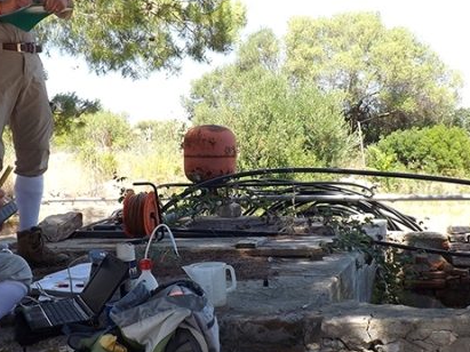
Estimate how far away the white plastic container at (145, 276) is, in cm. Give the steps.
Opposite edges: (148, 258), (148, 291)
Physical size ≈ 11.3 cm
Size in pixels = 291 - 258 = 33 px
Focal length ≈ 680 px
Depth = focal length × physical size / size in pixels = 680 × 11.3 / 33 = 232.8 cm
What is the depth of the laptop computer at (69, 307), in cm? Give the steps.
Opposite edges: (15, 339), (129, 270)
Physical size ≈ 44.1 cm
Size in pixels = √((129 - 15)² + (339 - 270)²) = 133 px
Depth = focal length × physical size / size in pixels = 680 × 44.1 / 133 = 225.5 cm
